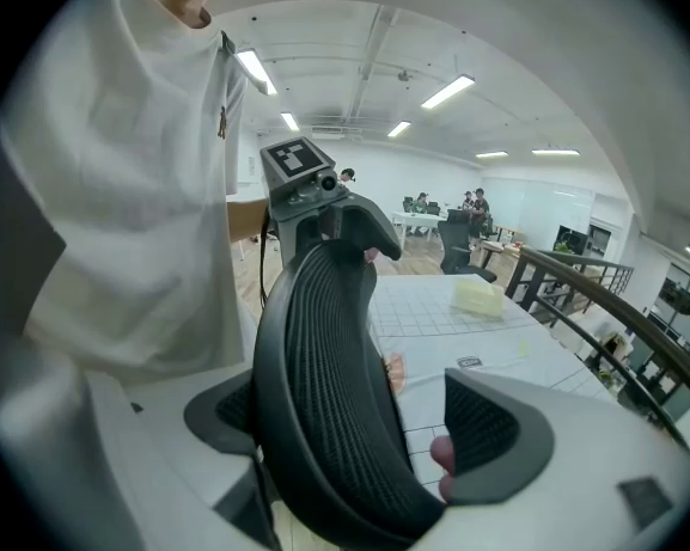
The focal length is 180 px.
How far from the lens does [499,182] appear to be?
4.474m

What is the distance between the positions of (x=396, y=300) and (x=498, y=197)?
685.0 centimetres

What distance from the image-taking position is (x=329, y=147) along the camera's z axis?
4.837 m

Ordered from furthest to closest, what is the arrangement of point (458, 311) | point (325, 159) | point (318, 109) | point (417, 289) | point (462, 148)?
point (462, 148) → point (318, 109) → point (417, 289) → point (458, 311) → point (325, 159)

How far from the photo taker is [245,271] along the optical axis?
274.1 cm

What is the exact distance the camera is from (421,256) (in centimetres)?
345.1

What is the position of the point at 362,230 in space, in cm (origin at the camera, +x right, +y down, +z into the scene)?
(2.4, -6.3, 24.3)

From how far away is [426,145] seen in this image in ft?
15.269

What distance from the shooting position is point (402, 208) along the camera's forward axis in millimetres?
5465

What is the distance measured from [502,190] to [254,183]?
8.045 m

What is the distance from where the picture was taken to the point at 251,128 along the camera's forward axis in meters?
4.156

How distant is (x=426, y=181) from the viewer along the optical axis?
517.3 centimetres

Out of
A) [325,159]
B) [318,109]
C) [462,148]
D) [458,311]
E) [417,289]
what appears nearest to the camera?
[325,159]

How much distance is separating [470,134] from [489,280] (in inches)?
220.91

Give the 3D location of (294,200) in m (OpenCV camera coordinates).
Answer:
(-0.064, -0.095, 0.215)

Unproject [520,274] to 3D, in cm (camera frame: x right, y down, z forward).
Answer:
(112.2, -0.8, 85.5)

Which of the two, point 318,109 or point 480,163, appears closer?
point 318,109

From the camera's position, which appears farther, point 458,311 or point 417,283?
point 417,283

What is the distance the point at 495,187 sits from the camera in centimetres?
465.3

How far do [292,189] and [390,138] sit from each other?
6.231 metres

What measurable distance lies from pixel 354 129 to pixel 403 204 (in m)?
2.717

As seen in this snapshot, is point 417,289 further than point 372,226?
Yes

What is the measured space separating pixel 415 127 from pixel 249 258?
601.6 cm
